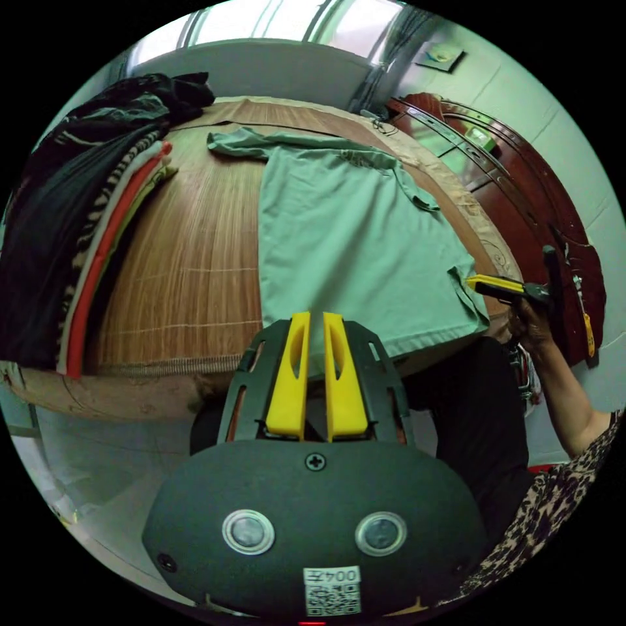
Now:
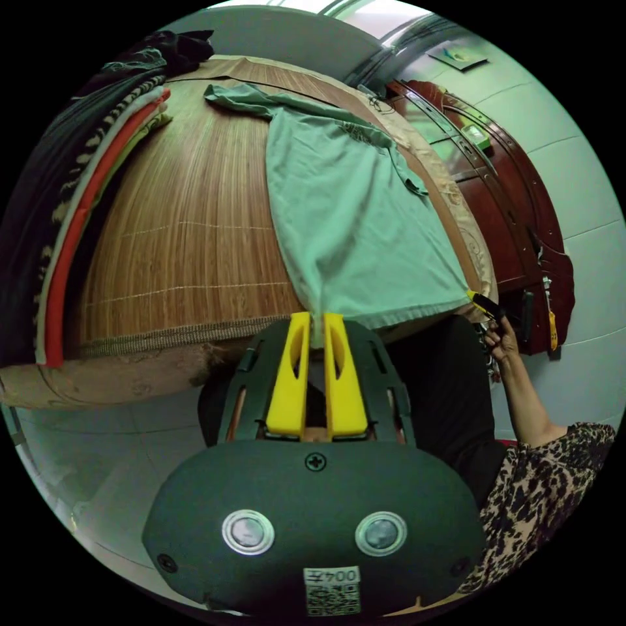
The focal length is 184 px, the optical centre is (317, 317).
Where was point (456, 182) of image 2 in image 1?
[471, 191]
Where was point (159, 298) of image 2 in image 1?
[159, 334]
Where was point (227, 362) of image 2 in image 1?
[216, 393]
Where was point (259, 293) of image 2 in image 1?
[244, 330]
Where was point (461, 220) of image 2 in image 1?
[481, 231]
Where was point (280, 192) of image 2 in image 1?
[268, 232]
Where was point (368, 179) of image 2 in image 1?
[369, 204]
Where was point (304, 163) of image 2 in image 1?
[299, 199]
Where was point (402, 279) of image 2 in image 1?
[409, 305]
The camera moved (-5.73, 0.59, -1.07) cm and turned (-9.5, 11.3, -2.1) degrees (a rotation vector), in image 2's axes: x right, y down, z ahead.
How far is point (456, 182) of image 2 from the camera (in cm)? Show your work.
In image 1: (471, 191)
Lens distortion: too large to triangulate
Depth ≈ 70.8 cm
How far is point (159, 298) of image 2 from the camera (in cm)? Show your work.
In image 1: (159, 334)
Lens distortion: too large to triangulate
Depth ≈ 13.3 cm
